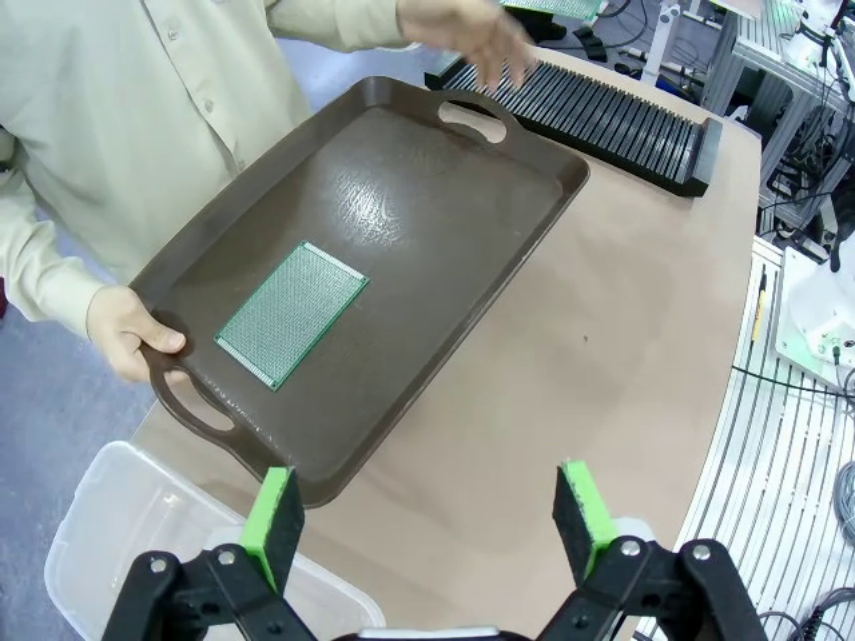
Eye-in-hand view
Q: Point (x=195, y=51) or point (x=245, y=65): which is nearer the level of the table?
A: point (x=245, y=65)
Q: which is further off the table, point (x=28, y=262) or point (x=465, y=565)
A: point (x=28, y=262)
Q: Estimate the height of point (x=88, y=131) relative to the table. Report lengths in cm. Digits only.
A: 24.3
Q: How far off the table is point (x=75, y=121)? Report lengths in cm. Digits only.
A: 26.0
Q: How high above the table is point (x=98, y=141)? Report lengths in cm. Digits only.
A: 22.7
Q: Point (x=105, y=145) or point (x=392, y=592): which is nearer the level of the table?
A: point (x=392, y=592)
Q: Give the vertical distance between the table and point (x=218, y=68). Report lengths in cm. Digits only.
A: 21.2
